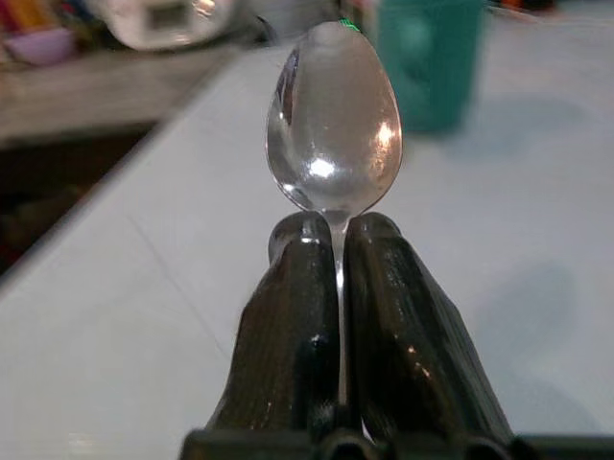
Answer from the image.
distance camera the spoon near x=334, y=121
4.6 inches
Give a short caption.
A robot gripper holds up a shiny spoon over a white surface.
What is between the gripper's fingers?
A shiny metal spoon is held between the gripper's two dark fingers.
what is distance of the spot at pixel x=180, y=246 to the camera
9.3 inches
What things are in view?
A metal spoon, dark gripper fingers, a teal cup-like object, a white surface and some blurry items in the background are in view.
How far from the camera would you say the spot at pixel x=38, y=333 is?
7.4 inches
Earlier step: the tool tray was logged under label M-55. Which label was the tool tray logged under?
The tool tray was logged under label M-55.
Compared with the spot at pixel x=155, y=383, is the spot at pixel x=69, y=68 closer to the camera? (Y/N)
N
